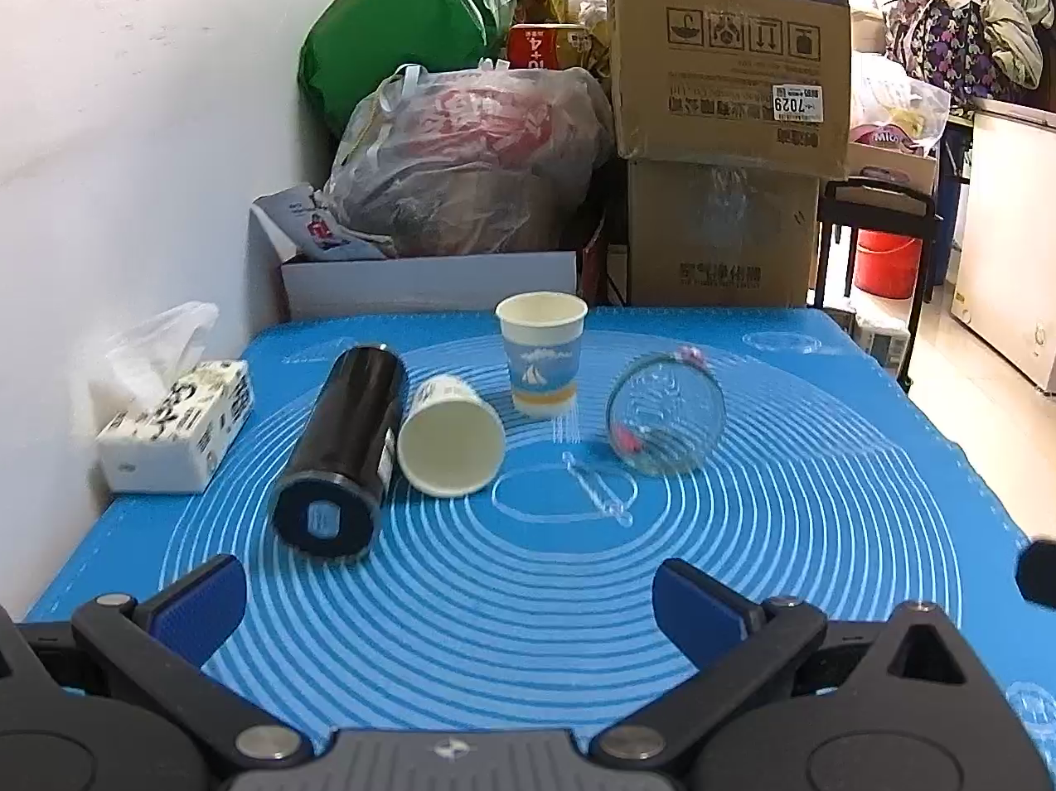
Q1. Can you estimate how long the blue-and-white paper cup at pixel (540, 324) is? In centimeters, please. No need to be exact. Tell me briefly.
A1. Probably 10cm.

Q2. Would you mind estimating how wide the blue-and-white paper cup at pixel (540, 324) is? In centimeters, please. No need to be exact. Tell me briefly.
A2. Approximately 6cm.

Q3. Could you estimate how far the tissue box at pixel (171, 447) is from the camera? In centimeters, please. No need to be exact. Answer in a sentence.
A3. It's 42cm away.

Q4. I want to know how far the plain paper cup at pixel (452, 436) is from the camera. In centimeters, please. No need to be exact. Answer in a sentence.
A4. The depth is 40cm.

